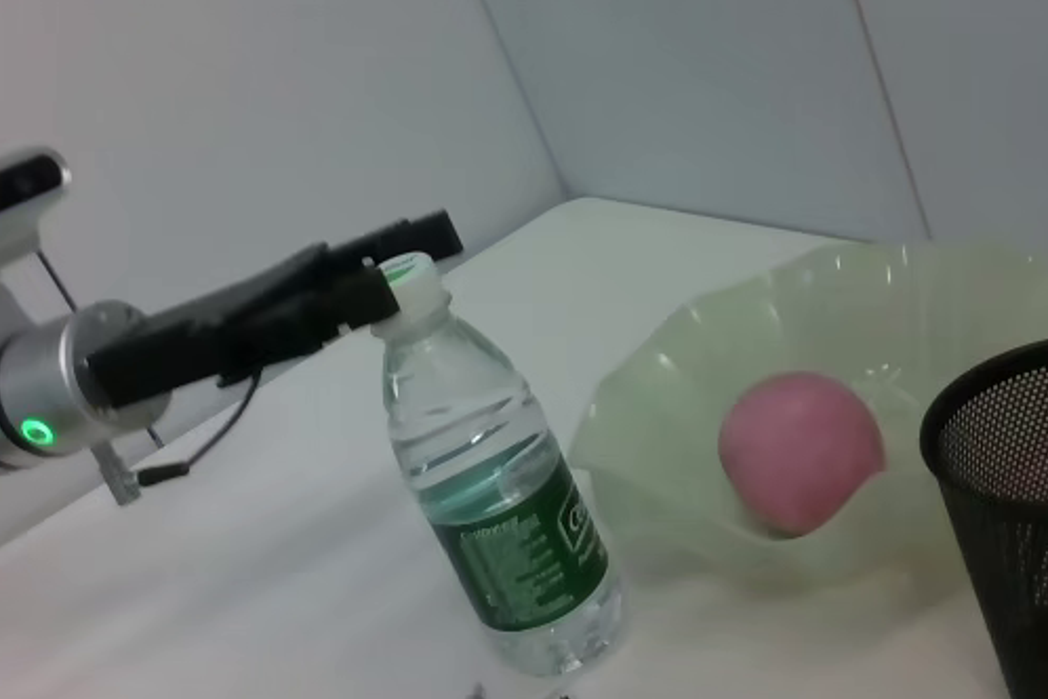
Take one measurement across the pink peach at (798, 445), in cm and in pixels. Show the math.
Actual size ≈ 6.2 cm
Edges: (741, 499), (854, 394)
Size in the image = √((854 - 741)² + (499 - 394)²) = 154 px
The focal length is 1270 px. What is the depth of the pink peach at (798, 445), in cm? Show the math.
Depth = focal length × actual size / size in the image = 1270 × 6.2 / 154 = 51.1 cm
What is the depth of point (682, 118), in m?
0.840
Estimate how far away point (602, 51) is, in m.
0.875
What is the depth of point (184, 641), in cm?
65.9
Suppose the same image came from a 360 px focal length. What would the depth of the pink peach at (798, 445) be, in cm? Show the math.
Depth = focal length × actual size / size in the image = 360 × 6.2 / 154 = 14.5 cm
